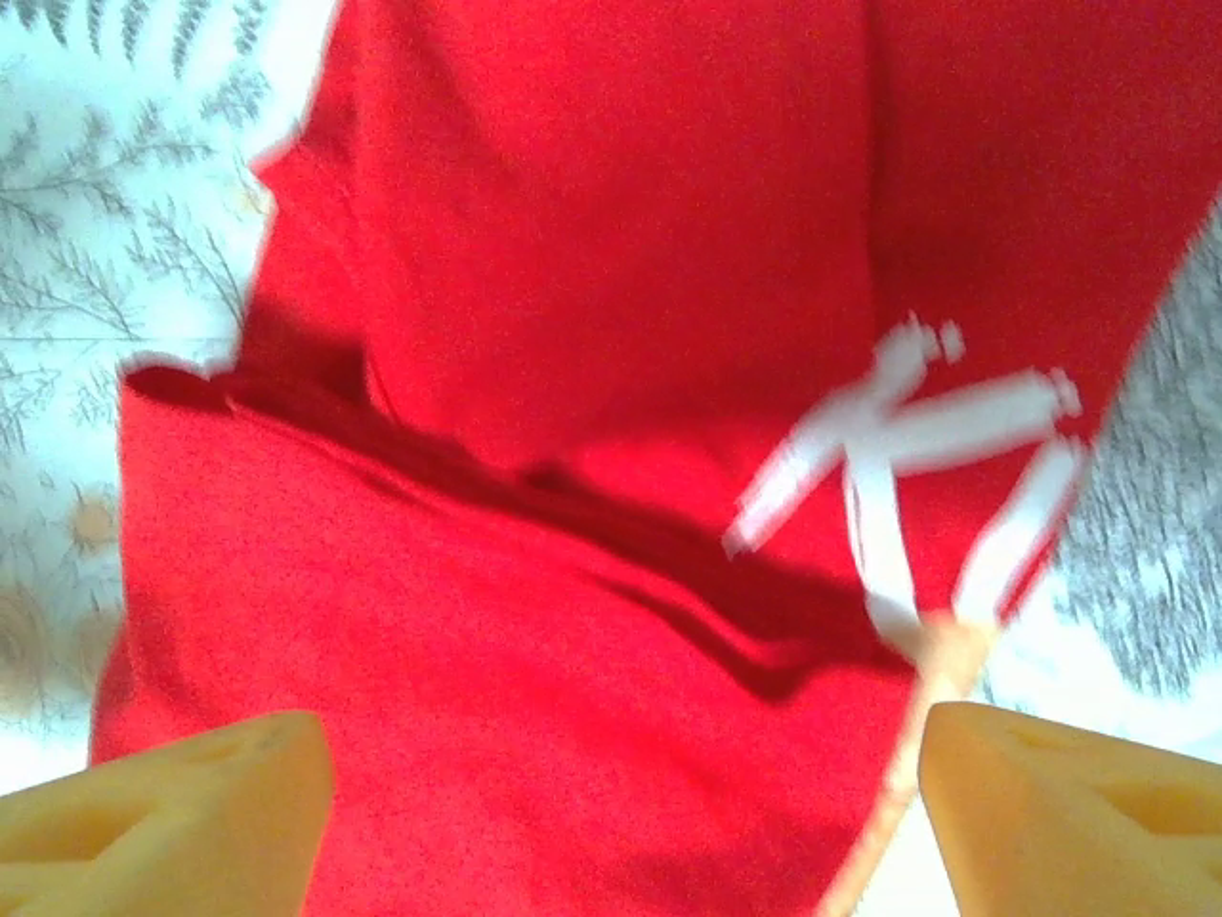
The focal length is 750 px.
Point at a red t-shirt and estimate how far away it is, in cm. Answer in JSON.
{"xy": [690, 339], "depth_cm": 15.6}
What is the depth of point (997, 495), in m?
0.141
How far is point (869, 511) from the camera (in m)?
0.148
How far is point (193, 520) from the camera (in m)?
0.166
